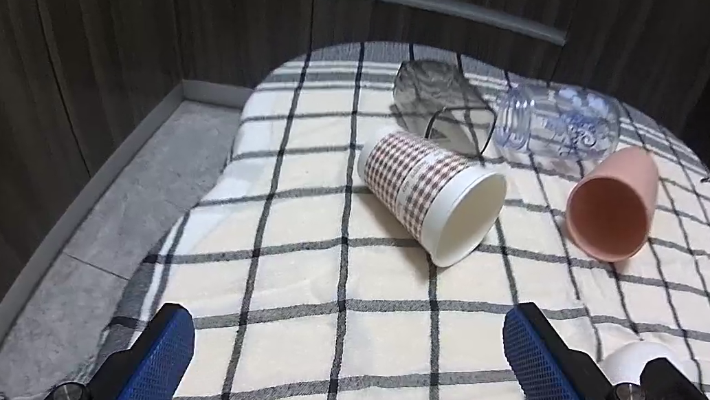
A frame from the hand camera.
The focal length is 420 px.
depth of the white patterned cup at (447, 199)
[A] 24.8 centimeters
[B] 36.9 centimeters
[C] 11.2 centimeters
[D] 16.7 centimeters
[A] 24.8 centimeters
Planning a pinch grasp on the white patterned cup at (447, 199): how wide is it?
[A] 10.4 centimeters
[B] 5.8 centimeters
[B] 5.8 centimeters
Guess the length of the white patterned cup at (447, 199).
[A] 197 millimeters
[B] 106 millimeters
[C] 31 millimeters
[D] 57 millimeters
[B] 106 millimeters
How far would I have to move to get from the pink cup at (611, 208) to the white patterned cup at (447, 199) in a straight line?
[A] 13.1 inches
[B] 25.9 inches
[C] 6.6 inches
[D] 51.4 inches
[C] 6.6 inches
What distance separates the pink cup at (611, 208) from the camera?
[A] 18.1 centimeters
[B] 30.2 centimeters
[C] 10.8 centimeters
[B] 30.2 centimeters
